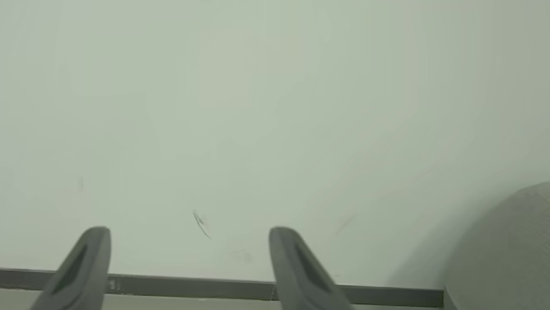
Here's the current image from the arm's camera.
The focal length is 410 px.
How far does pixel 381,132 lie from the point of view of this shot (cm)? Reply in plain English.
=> Measured from the camera, pixel 381,132 is 64.3cm away.
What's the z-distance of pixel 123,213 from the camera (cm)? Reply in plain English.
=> Pixel 123,213 is at a depth of 63.1cm.
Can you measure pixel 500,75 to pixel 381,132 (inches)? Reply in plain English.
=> distance from pixel 500,75 to pixel 381,132 is roughly 6.9in
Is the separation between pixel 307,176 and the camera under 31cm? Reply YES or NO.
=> NO
